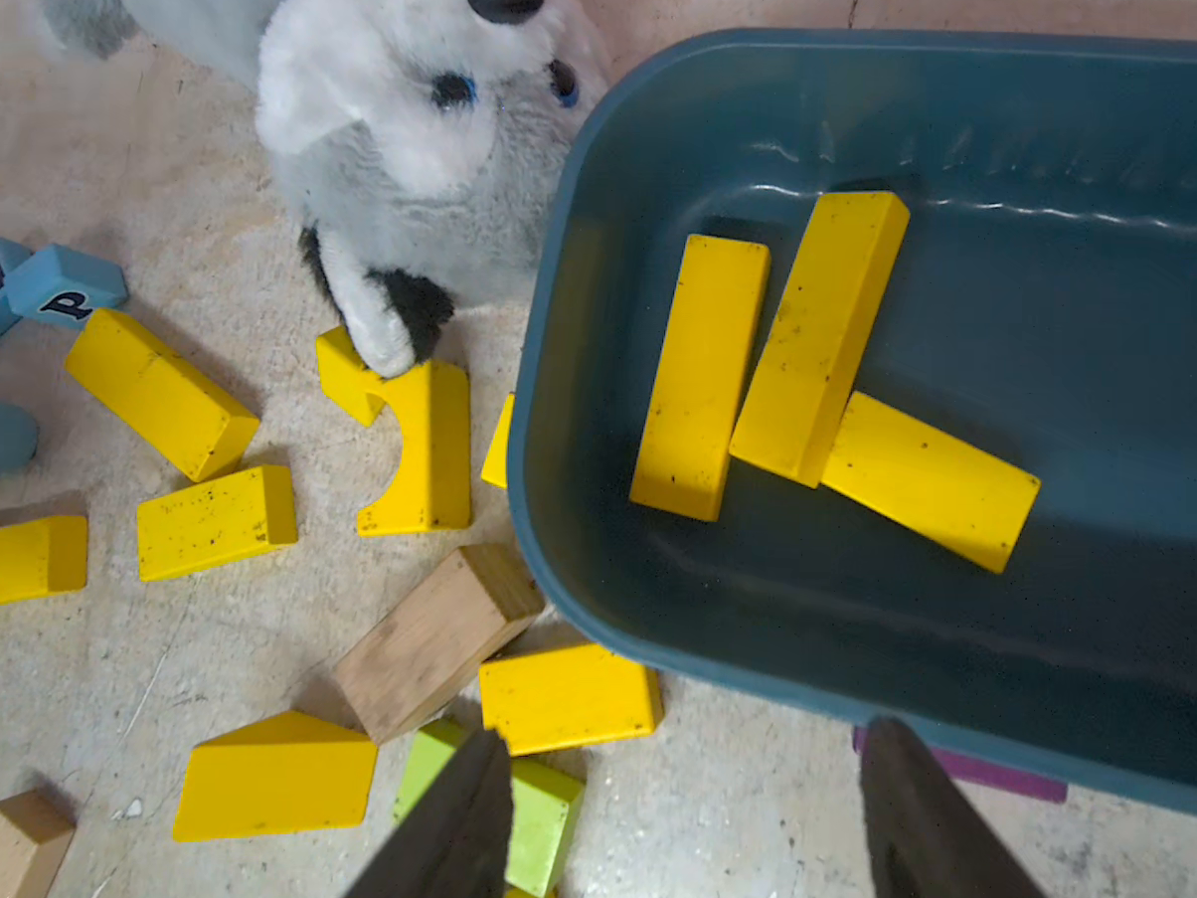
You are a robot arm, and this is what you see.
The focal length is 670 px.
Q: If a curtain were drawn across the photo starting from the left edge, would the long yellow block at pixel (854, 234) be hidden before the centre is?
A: no
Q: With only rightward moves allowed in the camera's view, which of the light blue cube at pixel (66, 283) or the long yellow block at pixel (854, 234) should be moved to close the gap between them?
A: the light blue cube
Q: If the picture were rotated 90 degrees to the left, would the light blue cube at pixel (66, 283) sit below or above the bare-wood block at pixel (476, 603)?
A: below
